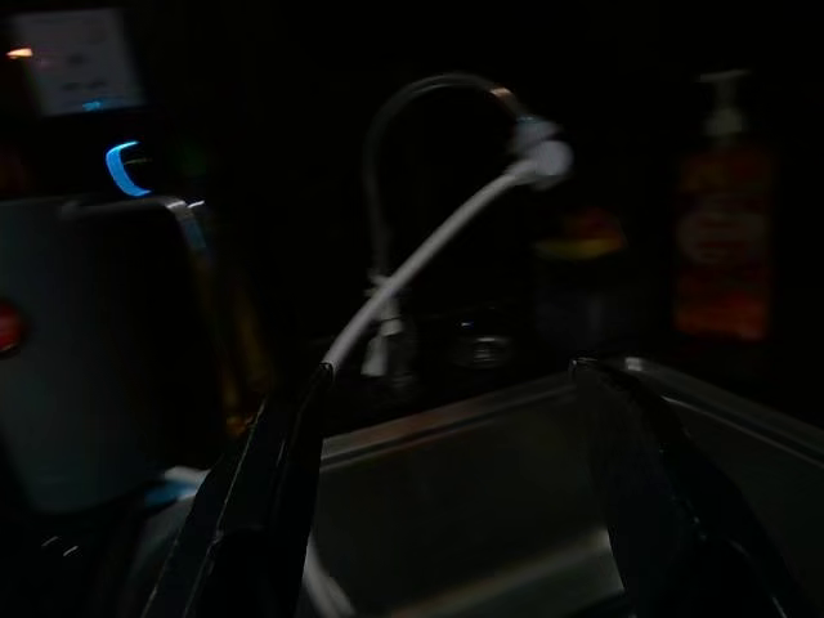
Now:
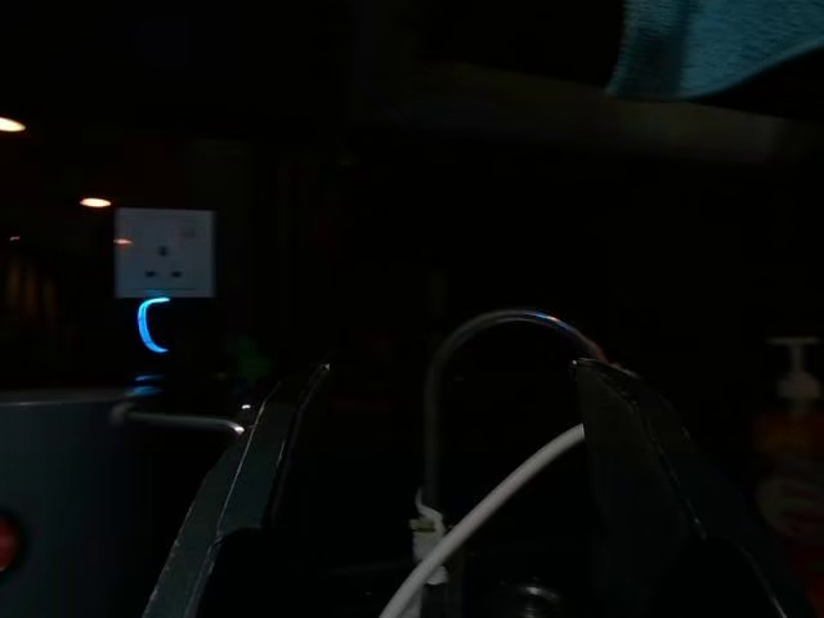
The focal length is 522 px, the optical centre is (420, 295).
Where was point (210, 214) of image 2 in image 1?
[115, 11]
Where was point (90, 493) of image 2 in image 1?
[67, 280]
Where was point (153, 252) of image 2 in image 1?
[67, 62]
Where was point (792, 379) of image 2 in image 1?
[716, 116]
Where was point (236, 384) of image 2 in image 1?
[183, 184]
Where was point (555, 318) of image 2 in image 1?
[481, 78]
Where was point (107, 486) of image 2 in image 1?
[80, 274]
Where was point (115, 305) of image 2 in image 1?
[49, 126]
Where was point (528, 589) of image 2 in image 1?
[481, 339]
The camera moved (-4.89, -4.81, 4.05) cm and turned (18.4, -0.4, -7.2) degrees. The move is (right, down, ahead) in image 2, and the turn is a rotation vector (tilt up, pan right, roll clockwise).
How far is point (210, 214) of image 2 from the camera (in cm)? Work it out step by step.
Same point in image 1: (115, 11)
Lens distortion: small
Without the rotation = (115, 11) rotated by (-18.4, 0.4, 7.2) degrees = (179, 172)
Disparity in y = 172 - 214 = -42 px
Pixels from centre = 172 - 295 = -123 px
Depth = (focal length * move down - pixels from centre * move ahead) / disparity = (522 * (-4.81) - (-123) * 4.05) / (-42) = (-2510.82 - (-498.15)) / (-42) = -2012.67 / (-42) = 47.9 cm
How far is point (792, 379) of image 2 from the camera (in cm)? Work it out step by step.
Same point in image 1: (716, 116)
Lens distortion: small
Without the rotation = (716, 116) rotated by (-18.4, 0.4, 7.2) degrees = (717, 326)
Disparity in x = 717 - 792 = -75 px
Pixels from centre = 717 - 420 = 297 px
Depth = (focal length * move right - pixels from centre * move ahead) / disparity = (522 * (-4.89) - 297 * 4.05) / (-75) = (-2552.58 - 1202.85) / (-75) = -3755.43 / (-75) = 50.1 cm
